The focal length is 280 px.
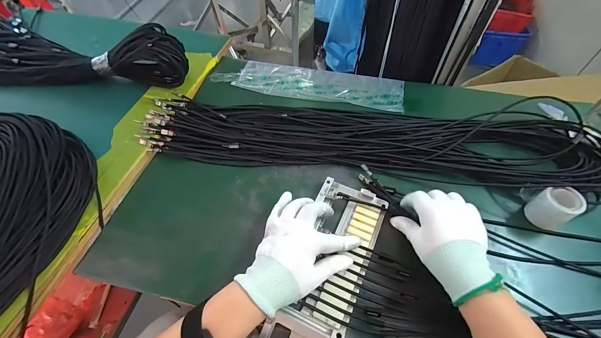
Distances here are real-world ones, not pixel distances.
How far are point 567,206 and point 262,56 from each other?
2.005 m

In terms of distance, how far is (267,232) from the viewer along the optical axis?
0.361m

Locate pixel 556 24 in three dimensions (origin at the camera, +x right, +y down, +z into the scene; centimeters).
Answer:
(143.8, -81.0, 158.4)

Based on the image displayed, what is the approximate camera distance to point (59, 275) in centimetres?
35.8

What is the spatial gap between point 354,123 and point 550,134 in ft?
1.110

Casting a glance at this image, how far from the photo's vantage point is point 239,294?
0.305m

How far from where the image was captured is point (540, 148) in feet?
1.567

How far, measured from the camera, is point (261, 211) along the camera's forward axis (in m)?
0.423

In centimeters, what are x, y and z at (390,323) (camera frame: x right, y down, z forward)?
(10.4, 17.8, 32.5)

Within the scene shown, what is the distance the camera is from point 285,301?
303 mm

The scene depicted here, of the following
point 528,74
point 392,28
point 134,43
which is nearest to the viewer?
point 134,43

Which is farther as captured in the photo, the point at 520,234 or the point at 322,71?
the point at 322,71

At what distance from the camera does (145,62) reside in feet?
1.756

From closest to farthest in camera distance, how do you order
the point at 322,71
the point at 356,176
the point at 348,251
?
the point at 348,251
the point at 356,176
the point at 322,71

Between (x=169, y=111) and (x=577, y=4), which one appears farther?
(x=577, y=4)

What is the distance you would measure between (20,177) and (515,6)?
258.3cm

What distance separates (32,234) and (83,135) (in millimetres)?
296

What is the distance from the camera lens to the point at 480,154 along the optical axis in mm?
474

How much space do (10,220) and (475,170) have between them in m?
0.646

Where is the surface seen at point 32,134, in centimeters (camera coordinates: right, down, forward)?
(-38.0, -4.9, 40.0)

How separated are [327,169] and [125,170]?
321mm

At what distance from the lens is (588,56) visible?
4.233ft

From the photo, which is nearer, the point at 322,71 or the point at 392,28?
the point at 322,71
